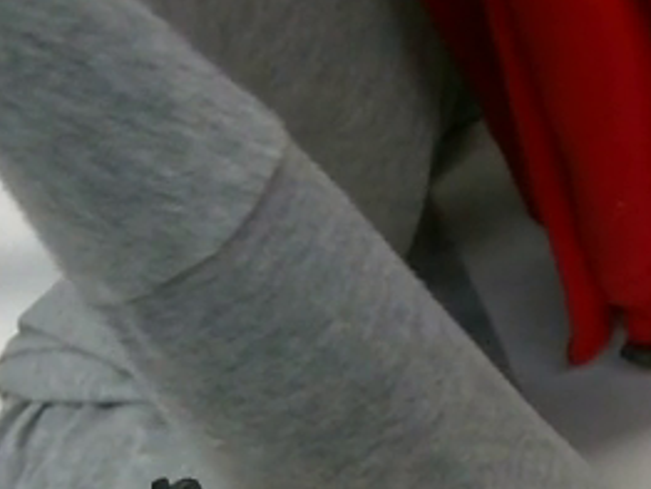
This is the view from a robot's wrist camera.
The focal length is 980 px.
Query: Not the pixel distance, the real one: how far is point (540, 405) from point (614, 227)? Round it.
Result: 0.15 metres.
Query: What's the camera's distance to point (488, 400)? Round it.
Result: 0.18 metres.
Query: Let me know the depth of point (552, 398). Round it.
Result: 0.39 metres.
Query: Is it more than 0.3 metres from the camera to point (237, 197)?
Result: No.
